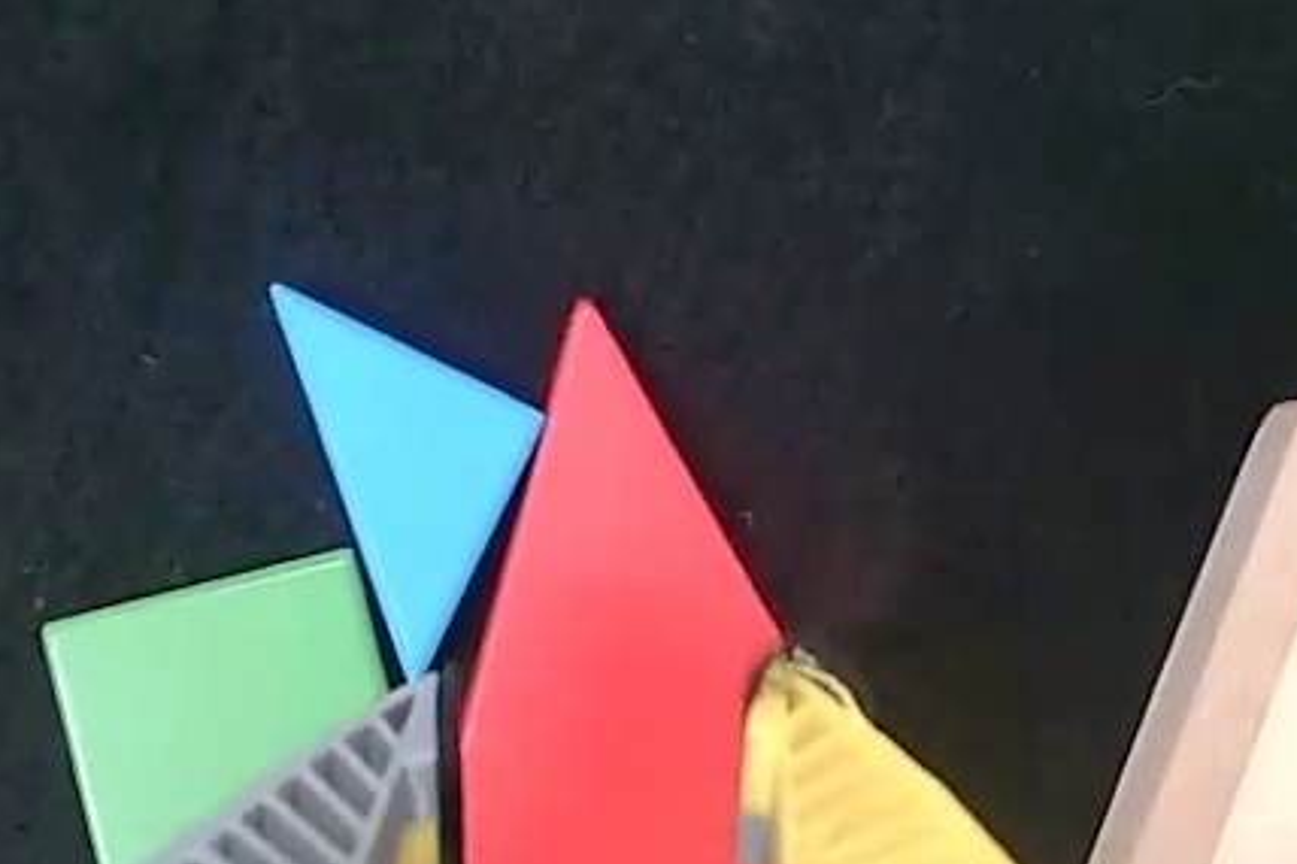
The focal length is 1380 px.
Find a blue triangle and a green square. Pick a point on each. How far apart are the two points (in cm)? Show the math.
Blue triangle: pixel (398, 450), depth: about 15.4 cm
Green square: pixel (210, 704), depth: about 15.2 cm
Offset in the image plane: about 3.5 cm
Depth offset = 15.4 - 15.2 = 0.2 cm
Distance = sqrt(offset in the image plane^2 + depth offset^2) = sqrt(3.5^2 + 0.2^2) = 3.5 cm
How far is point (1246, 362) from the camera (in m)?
0.17
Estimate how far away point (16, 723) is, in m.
0.16
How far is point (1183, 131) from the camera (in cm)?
17.0
